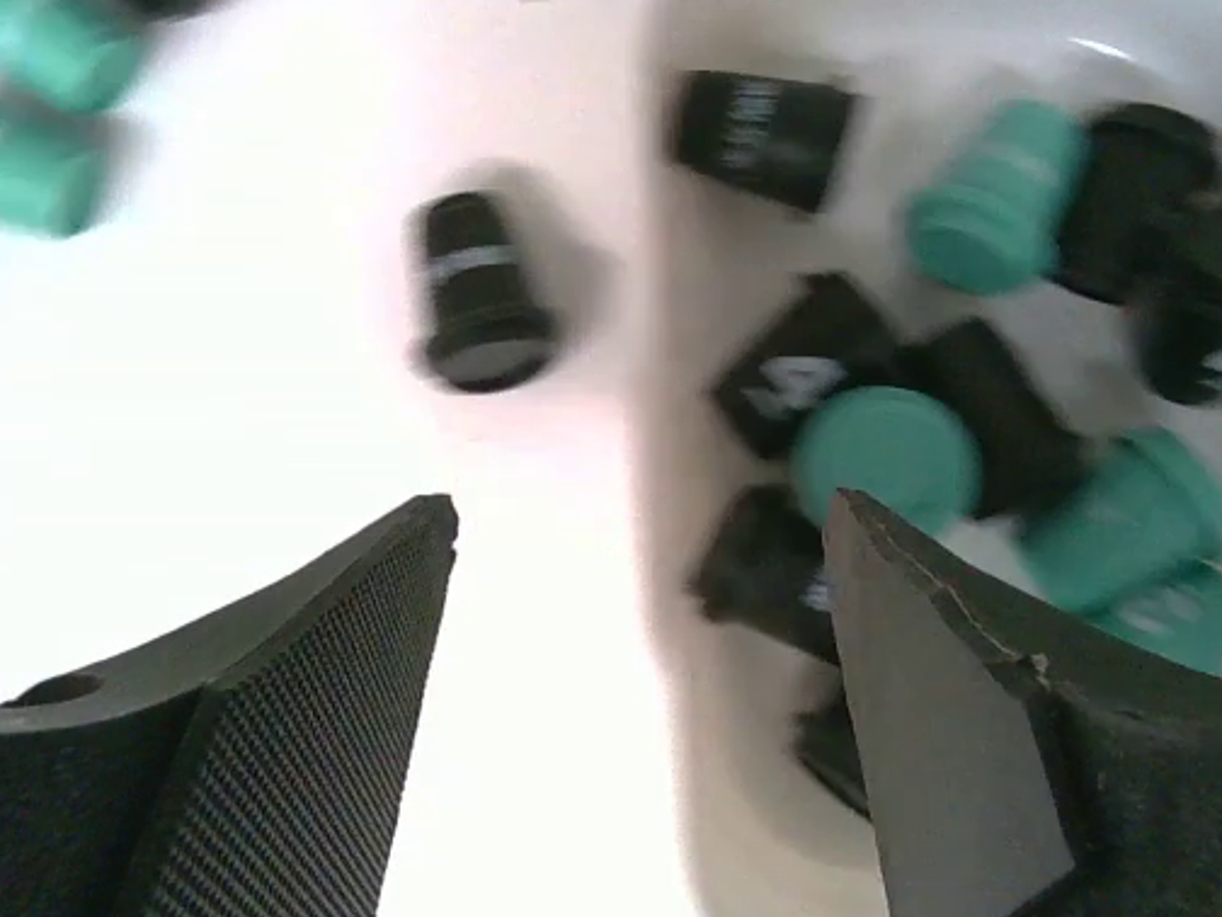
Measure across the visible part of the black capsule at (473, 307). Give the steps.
True size ≈ 4.8 cm
Edge pixels: (425, 210), (512, 386)
Apparent size = √((512 - 425)² + (386 - 210)²) = 196 px
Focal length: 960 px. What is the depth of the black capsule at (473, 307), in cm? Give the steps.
Depth = focal length × true size / apparent size = 960 × 4.8 / 196 = 23.5 cm
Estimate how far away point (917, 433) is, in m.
0.204
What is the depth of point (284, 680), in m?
0.084
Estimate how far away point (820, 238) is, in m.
0.250
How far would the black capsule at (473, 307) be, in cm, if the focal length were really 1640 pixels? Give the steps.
Depth = focal length × true size / apparent size = 1640 × 4.8 / 196 = 40.2 cm
